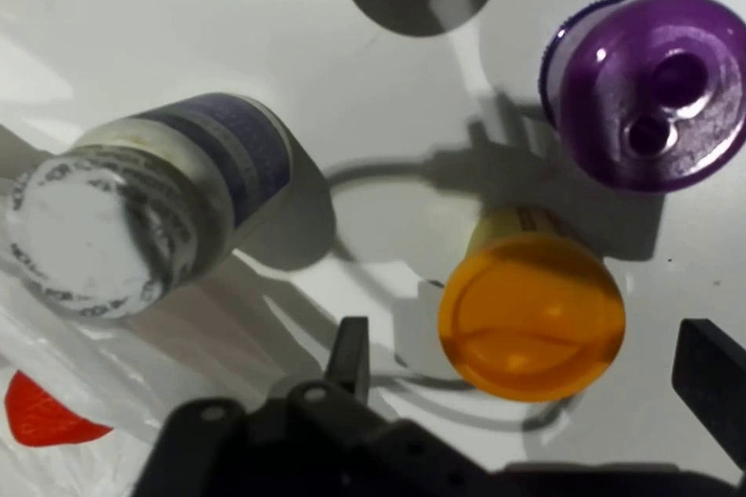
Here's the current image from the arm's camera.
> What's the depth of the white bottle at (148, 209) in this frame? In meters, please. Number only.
0.126
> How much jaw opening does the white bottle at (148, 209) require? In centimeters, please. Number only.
4.4
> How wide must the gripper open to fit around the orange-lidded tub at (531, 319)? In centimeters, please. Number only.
5.2
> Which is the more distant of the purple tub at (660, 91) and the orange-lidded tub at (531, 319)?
orange-lidded tub
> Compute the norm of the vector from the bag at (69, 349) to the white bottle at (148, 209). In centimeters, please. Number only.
6.9
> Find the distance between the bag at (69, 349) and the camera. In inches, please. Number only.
6.6
